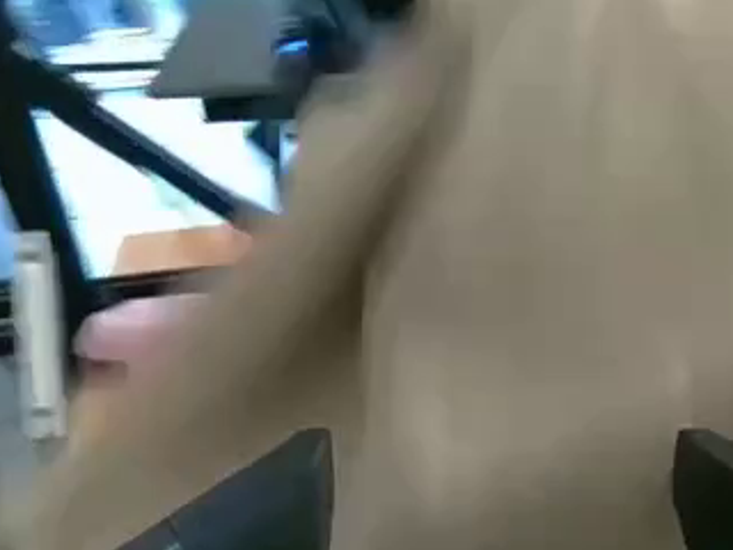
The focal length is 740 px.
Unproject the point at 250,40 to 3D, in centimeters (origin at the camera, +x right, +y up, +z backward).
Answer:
(-16.9, 35.1, -116.9)

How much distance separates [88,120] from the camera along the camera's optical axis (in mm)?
553

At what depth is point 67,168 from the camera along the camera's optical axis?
0.591 metres

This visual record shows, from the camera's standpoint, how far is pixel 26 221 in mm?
585

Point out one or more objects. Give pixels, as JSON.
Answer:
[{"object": "beige cloth", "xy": [619, 264]}]

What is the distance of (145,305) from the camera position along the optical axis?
0.585 metres

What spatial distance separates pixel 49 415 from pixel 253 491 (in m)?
0.529

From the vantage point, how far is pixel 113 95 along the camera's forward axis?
567 mm

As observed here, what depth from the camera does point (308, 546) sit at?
0.292 feet

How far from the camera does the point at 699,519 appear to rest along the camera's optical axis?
0.092 m

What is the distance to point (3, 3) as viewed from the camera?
512mm

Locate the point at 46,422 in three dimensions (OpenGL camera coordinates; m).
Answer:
(-0.230, -0.108, -0.557)

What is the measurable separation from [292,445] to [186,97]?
1000 mm
